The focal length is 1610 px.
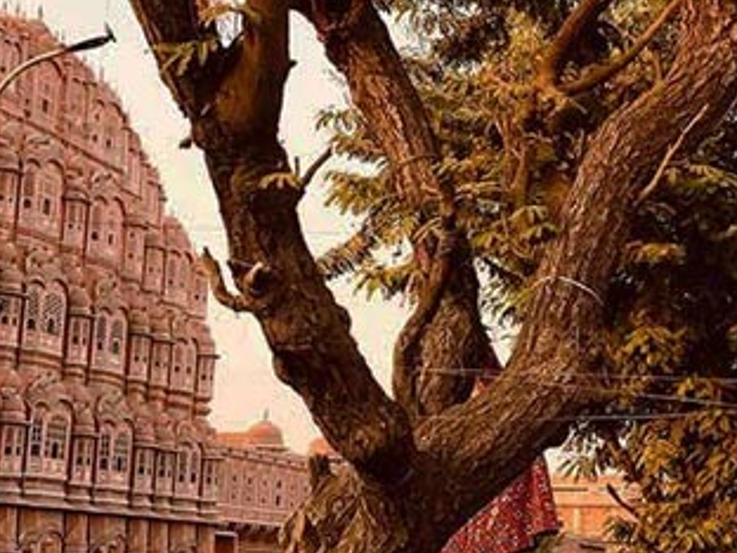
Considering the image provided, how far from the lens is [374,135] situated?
9.68 metres

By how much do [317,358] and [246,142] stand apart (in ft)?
3.26

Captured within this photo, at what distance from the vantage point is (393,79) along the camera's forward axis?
9.58m

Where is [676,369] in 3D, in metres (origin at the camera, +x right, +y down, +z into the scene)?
(3.07, 0.93, 15.88)

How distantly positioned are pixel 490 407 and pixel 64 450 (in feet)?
158

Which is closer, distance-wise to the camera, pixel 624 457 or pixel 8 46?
pixel 624 457

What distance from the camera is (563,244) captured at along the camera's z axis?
862 centimetres

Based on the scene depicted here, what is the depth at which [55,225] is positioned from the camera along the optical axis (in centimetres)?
5732

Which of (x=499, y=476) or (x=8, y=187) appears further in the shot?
(x=8, y=187)

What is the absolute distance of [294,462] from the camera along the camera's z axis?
7404cm

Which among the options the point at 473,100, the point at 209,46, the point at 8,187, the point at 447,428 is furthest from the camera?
the point at 8,187

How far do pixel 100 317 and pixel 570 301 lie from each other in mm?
50947

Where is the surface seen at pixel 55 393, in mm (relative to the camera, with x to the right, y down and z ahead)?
(-10085, 3836, 54205)

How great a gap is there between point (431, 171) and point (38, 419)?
1806 inches

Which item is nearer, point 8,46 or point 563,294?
point 563,294

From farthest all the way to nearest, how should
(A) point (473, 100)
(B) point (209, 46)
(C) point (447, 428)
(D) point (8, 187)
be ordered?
(D) point (8, 187) → (A) point (473, 100) → (C) point (447, 428) → (B) point (209, 46)

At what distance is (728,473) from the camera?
15694 millimetres

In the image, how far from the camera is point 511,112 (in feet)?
32.5

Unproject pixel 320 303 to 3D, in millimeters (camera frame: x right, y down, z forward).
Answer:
(-210, 122, 7240)

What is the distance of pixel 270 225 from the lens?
7060 mm

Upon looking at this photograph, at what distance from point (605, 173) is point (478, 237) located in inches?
210

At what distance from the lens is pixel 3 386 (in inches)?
2044

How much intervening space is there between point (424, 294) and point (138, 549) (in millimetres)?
52114
